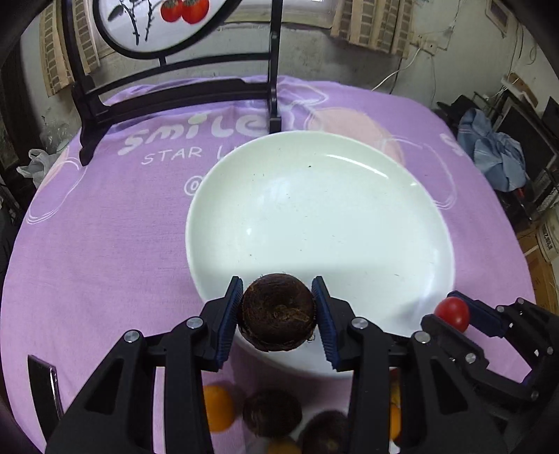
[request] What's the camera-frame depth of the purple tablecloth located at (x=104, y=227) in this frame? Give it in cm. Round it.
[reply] 19 cm
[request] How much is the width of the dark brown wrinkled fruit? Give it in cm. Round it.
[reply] 4 cm
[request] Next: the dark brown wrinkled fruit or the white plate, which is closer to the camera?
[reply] the dark brown wrinkled fruit
